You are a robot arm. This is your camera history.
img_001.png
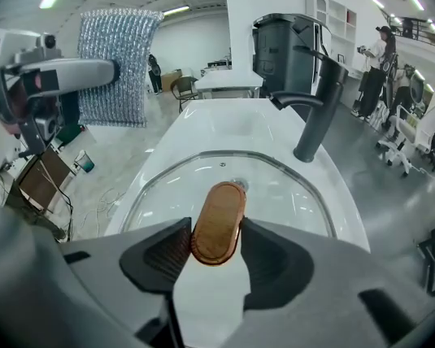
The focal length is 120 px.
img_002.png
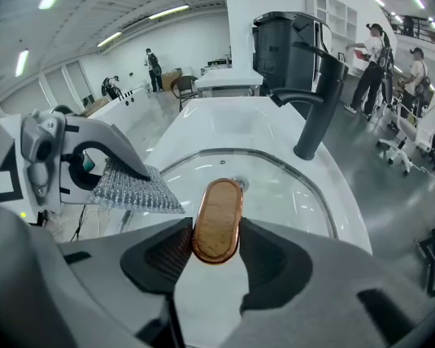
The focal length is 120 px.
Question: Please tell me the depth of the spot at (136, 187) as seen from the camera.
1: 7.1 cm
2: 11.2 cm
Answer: 2

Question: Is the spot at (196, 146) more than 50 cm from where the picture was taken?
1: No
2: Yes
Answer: 1

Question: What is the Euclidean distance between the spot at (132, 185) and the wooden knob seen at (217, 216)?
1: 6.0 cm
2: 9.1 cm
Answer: 2

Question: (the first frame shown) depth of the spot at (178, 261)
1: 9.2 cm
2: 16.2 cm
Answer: 1

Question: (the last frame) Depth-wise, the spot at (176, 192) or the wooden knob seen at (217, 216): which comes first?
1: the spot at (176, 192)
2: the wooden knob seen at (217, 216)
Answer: 2

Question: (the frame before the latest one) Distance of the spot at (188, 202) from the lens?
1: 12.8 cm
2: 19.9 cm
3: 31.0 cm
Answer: 2

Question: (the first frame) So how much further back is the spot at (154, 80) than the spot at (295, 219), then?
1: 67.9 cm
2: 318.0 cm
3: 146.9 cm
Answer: 2

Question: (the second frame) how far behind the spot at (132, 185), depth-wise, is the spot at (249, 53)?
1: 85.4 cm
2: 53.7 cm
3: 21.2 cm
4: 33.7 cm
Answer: 1

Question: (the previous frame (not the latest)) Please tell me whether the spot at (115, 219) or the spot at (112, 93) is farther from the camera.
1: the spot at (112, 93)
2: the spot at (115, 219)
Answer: 2

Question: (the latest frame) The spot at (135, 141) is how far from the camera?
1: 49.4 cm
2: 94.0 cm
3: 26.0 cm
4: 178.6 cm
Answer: 4

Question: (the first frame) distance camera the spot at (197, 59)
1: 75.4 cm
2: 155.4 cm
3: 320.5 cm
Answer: 3

